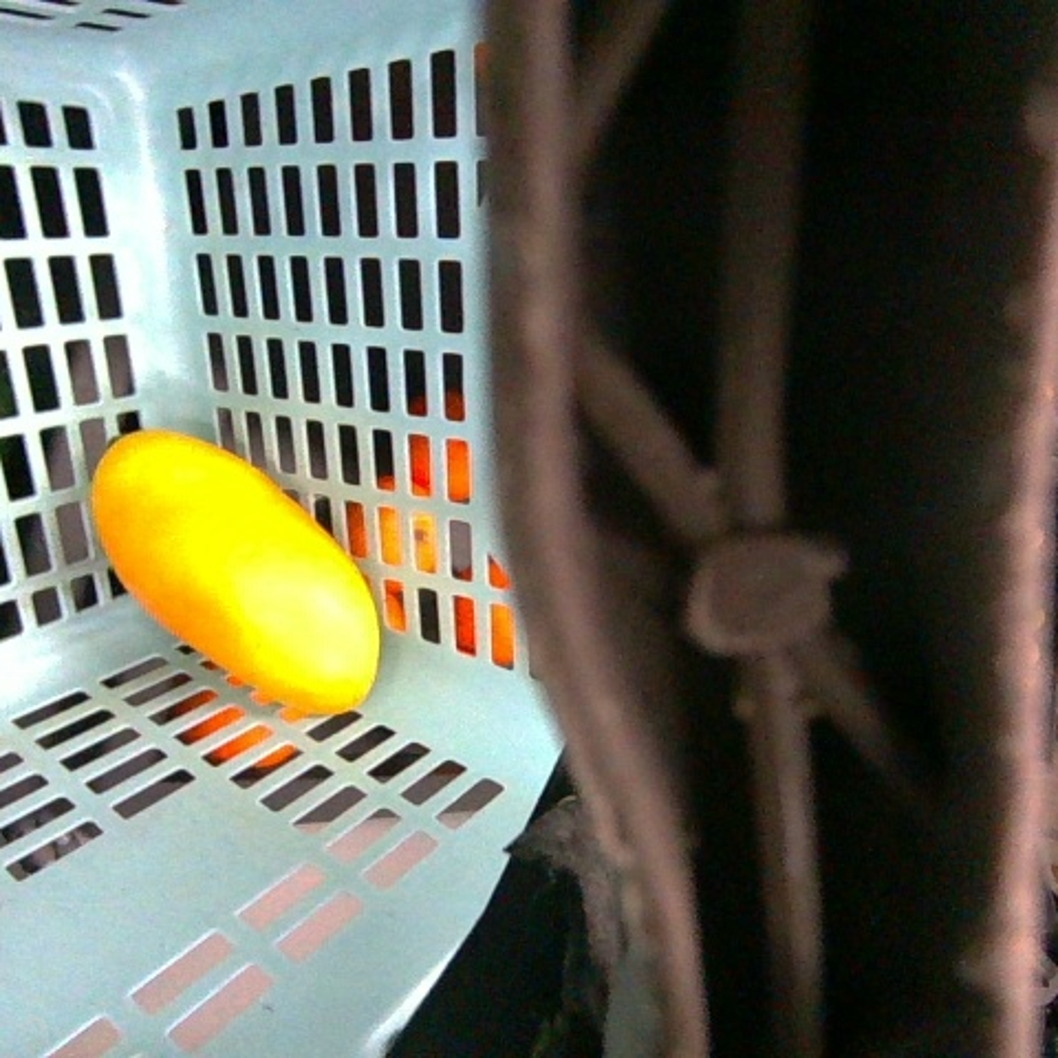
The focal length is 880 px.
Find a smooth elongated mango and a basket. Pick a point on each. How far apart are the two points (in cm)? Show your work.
Smooth elongated mango: pixel (206, 541), depth ≈ 29.0 cm
Basket: pixel (177, 214), depth ≈ 29.5 cm
Offset across the image ≈ 11.1 cm
Depth offset = 29.5 − 29.0 = 0.5 cm
Straight-line distance = √(offset across the image² + depth offset²) = √(11.1² + 0.5²) = 11.1 cm
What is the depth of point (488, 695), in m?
0.301
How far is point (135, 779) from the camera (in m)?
0.273
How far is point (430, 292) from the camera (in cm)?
26.0
